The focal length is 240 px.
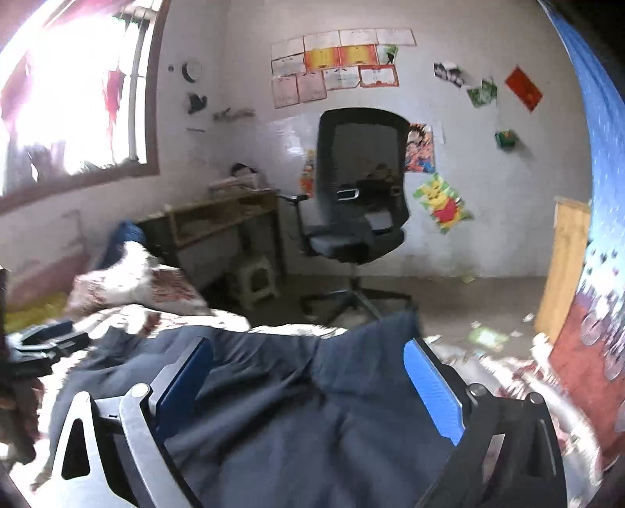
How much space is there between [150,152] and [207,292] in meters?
0.96

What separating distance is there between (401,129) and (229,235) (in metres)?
1.42

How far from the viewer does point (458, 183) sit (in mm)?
1350

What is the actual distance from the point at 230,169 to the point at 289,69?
0.94m

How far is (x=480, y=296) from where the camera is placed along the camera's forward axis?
4.201 feet

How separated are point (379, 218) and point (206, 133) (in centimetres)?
136.0

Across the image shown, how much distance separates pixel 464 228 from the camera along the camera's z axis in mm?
1445

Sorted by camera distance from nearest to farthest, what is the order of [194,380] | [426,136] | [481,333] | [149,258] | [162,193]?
[194,380] → [149,258] → [481,333] → [162,193] → [426,136]

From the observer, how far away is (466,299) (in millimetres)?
1280

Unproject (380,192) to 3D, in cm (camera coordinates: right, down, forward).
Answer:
(28.2, -30.5, 88.0)

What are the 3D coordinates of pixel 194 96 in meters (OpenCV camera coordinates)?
(-0.762, -1.155, 1.143)

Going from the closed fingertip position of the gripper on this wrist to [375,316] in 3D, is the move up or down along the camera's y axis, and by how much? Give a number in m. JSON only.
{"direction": "down", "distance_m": 0.176}

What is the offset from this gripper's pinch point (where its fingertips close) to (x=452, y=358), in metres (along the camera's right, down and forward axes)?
(0.221, 0.100, 0.174)

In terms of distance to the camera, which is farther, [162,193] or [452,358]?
[162,193]

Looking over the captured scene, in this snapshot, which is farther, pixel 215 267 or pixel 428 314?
pixel 215 267

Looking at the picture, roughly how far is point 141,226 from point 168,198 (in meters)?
0.49

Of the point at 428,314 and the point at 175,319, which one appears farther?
the point at 428,314

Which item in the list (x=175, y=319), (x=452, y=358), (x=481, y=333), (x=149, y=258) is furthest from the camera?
(x=481, y=333)

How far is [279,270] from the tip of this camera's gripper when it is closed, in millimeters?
1830

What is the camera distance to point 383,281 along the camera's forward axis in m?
1.68

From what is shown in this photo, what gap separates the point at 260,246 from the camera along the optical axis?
1.93 meters

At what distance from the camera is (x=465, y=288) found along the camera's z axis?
55.19 inches

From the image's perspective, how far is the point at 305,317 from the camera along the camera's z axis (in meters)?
1.34

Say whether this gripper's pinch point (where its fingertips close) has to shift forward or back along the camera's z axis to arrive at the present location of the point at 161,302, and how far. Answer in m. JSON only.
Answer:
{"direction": "forward", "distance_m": 0.440}

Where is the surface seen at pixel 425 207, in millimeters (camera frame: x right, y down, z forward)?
(812, -437, 1495)

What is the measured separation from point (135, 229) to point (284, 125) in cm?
131.7

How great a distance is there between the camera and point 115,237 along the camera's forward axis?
29.10 inches
